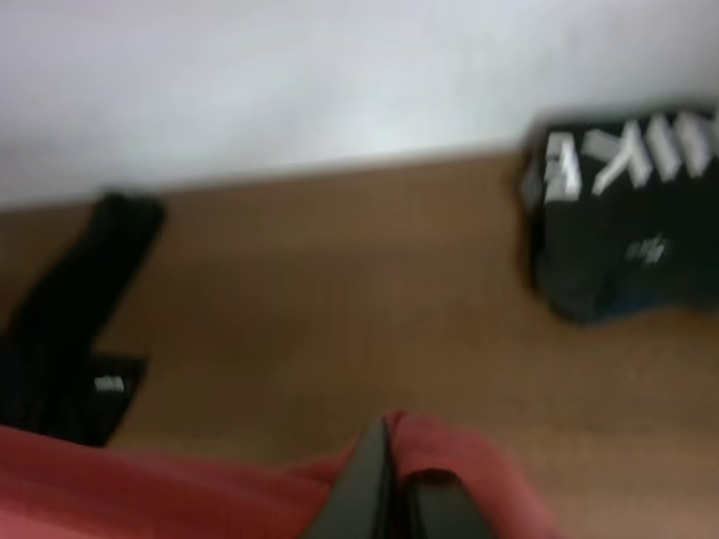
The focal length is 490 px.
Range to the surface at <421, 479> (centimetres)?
6.7 cm
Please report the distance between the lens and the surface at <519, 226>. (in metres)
0.653 m
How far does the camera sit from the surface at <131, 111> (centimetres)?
72.8 cm
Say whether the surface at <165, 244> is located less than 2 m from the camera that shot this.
yep
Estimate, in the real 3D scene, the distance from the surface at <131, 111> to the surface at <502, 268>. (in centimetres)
57.5 cm
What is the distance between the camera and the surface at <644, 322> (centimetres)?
54.6 cm
